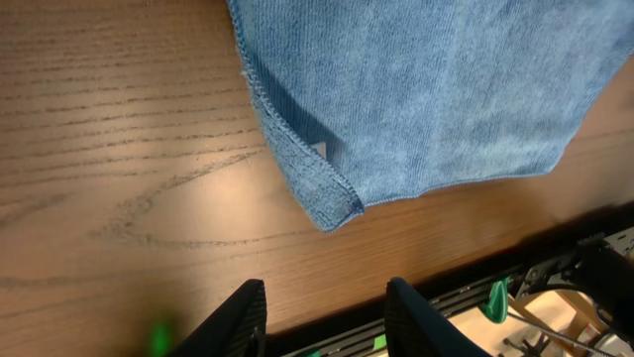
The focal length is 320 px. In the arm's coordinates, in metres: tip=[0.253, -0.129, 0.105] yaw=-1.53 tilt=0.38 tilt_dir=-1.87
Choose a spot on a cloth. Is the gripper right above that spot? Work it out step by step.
Cloth: pixel (441, 89)
Going straight down, the gripper lands at: (246, 133)
Offset right in the picture ≈ 0.131 m
Offset up in the picture ≈ 0.014 m
Picture right, in the arm's axes = (cos(yaw), sin(yaw)) = (cos(-1.53), sin(-1.53)) = (0.041, -0.999)
Picture up, in the arm's axes = (-sin(yaw), cos(yaw)) = (0.999, 0.041)
Move = offset right · picture right + offset up · picture up = 0.131 · (0.041, -0.999) + 0.014 · (0.999, 0.041) = (0.019, -0.130) m
New position = tip + move = (0.253, -0.129) + (0.019, -0.130) = (0.272, -0.259) m
Distance to move = √(0.019² + (-0.130)²) = 0.131 m
Lined up (within 0.02 m)? 0.131 ≥ 0.02, so no
